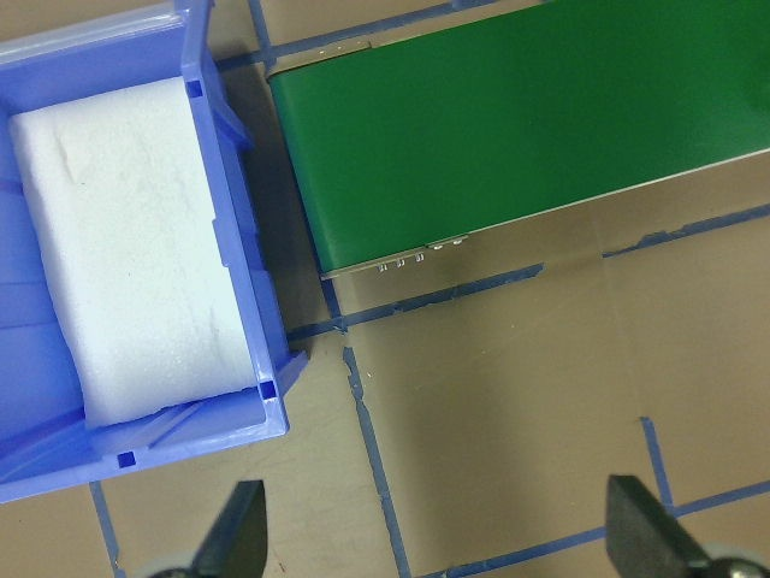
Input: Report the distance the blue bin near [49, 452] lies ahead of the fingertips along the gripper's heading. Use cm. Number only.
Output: 23.1
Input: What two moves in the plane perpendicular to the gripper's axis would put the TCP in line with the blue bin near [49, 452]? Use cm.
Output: left: 25.6, down: 8.3
